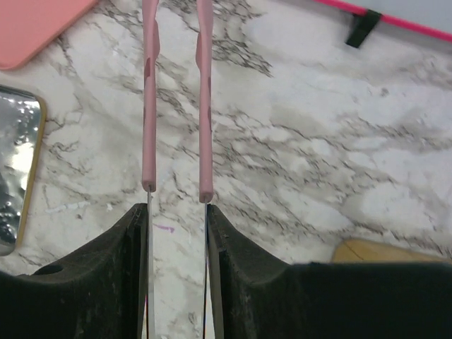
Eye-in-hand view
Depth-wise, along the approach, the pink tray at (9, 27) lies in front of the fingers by 0.238 m.
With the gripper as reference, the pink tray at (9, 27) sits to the left.
